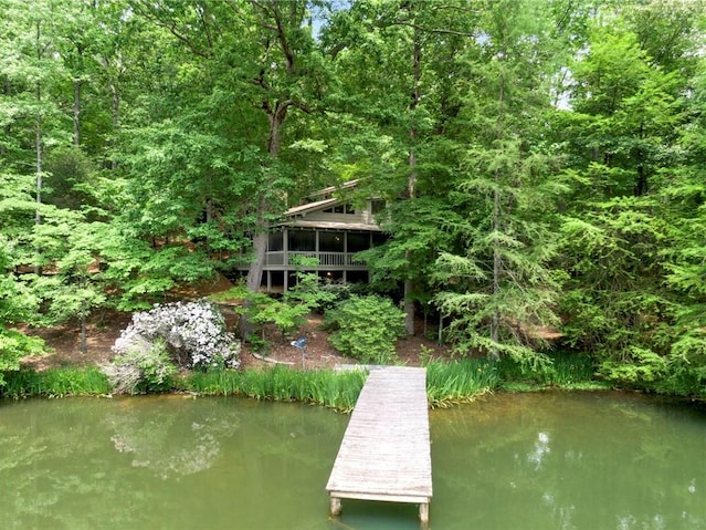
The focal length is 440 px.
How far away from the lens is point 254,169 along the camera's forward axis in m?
12.5

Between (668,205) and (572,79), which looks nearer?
(668,205)

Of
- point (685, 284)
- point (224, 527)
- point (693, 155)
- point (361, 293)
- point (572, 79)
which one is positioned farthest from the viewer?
point (361, 293)

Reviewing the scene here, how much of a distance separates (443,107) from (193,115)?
7.78 meters

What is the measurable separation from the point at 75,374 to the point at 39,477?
4370 mm

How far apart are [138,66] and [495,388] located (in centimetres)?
2077

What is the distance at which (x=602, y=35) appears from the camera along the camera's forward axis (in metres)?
12.4

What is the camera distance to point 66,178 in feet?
46.6

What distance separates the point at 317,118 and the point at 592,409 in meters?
11.1

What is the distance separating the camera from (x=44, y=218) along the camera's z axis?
13.0 metres

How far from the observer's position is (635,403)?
1083 centimetres

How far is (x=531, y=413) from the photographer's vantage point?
10.1 meters

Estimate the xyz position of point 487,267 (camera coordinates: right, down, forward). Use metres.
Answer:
(3.67, 0.06, 11.87)

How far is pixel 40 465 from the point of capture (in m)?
7.40

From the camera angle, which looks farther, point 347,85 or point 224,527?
point 347,85

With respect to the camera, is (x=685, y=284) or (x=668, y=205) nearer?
(x=685, y=284)

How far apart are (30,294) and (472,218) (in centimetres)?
1134

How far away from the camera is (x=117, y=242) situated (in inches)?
475

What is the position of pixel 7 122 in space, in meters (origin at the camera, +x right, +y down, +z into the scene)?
(-9.71, -4.00, 12.24)

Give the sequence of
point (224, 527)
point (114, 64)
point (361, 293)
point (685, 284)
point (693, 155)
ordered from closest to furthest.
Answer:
point (224, 527) → point (685, 284) → point (693, 155) → point (361, 293) → point (114, 64)

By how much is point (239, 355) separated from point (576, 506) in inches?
346

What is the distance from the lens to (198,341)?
11.0 meters

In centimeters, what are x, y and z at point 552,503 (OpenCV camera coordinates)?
(289, 345, 630)
